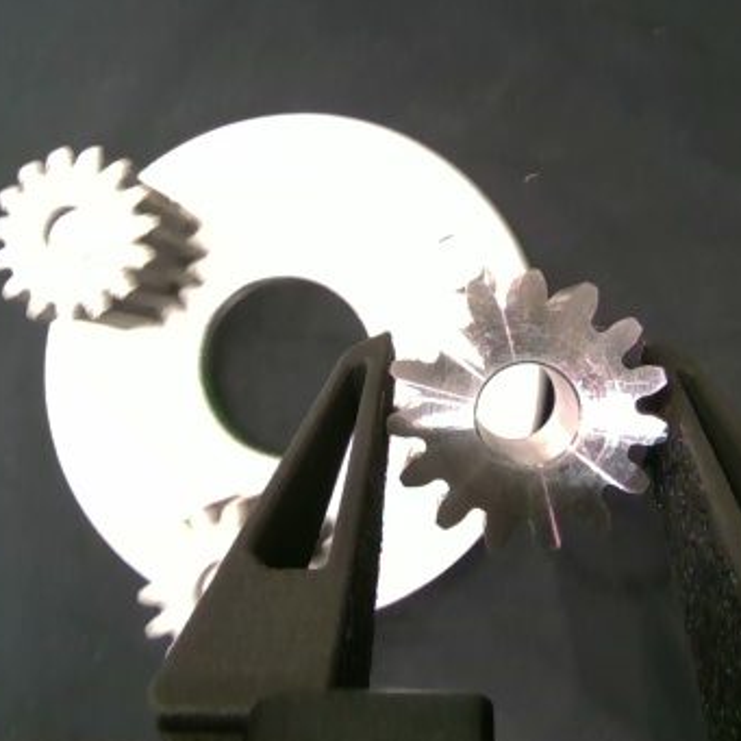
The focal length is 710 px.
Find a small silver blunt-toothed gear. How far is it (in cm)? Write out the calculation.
Position in the image: (101, 250)
Edges: (32, 316), (140, 186)
Size in pixels = sqrt((140 - 32)^2 + (316 - 186)^2) = 169 px
Actual size: about 4.2 cm
Distance = focal length * actual size / size in pixels = 710 * 4.2 / 169 = 17.6 cm
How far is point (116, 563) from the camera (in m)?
0.201
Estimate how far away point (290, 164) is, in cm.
19.1
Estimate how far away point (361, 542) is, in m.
0.083
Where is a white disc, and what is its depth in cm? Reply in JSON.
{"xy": [333, 207], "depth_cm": 19.1}
